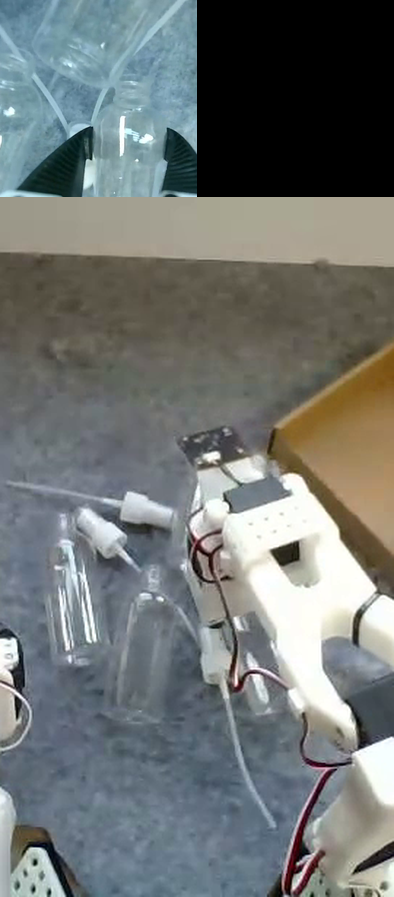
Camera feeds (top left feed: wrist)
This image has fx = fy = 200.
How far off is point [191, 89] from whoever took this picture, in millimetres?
Approx. 113 mm

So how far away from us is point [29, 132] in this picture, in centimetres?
Approx. 13.8 cm

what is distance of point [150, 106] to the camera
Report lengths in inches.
Approx. 4.6 in

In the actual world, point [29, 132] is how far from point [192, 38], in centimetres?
Approx. 11.5 cm

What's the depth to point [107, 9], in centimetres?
Approx. 10.1 cm

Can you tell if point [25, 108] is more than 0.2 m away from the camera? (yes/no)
No

